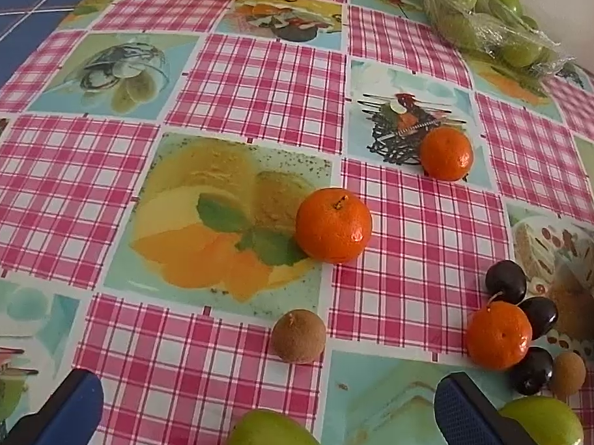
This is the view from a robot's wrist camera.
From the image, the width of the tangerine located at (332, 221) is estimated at four centimetres.
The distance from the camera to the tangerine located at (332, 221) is nineteen centimetres.
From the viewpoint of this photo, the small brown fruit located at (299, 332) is seventeen centimetres away.
